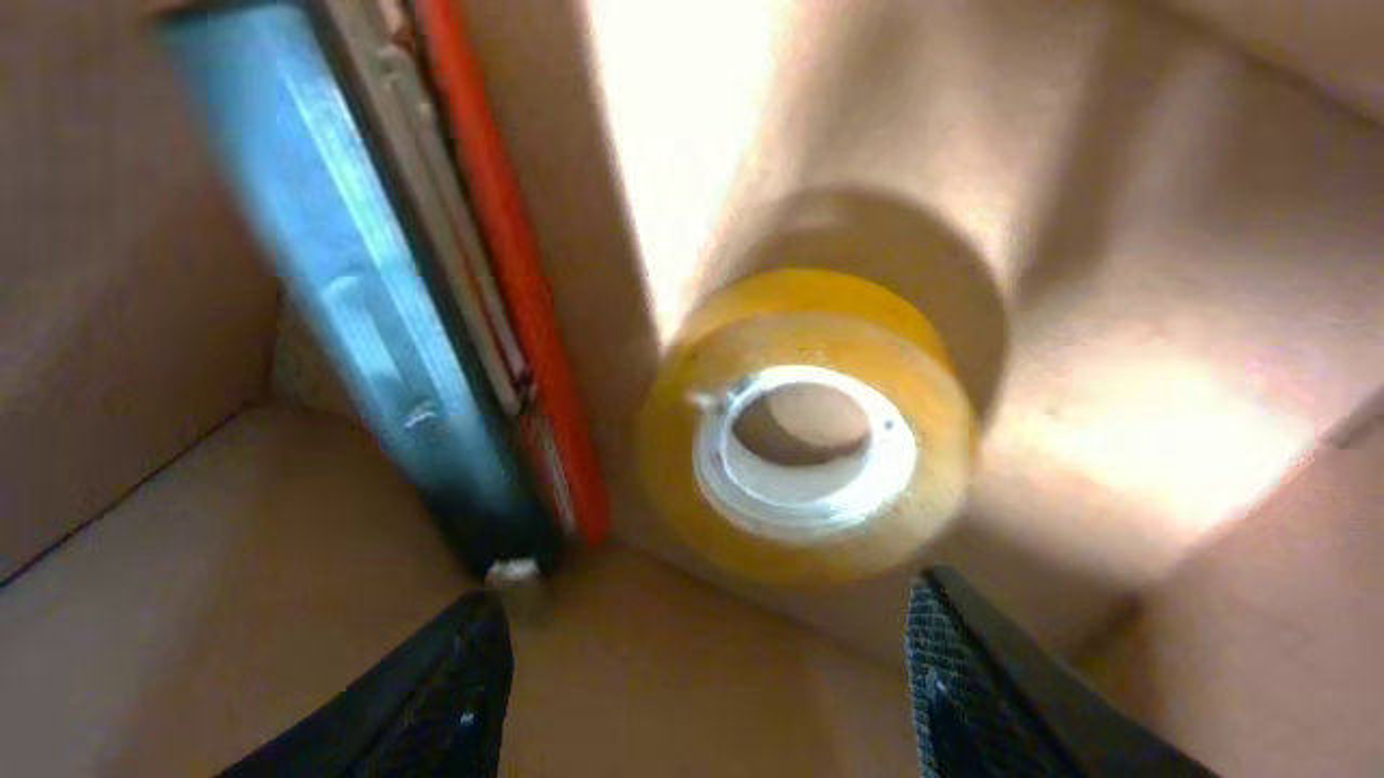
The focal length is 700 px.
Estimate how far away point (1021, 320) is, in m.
0.12
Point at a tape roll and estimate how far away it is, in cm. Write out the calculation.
Pixel: (824, 519)
Opposite edges: (641, 427), (969, 427)
Apparent size = 969 - 641 = 328 px
Actual size ~ 5.3 cm
Depth = focal length * actual size / apparent size = 700 * 5.3 / 328 = 11.3 cm
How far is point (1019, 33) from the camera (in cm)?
9.9
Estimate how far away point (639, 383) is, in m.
0.14
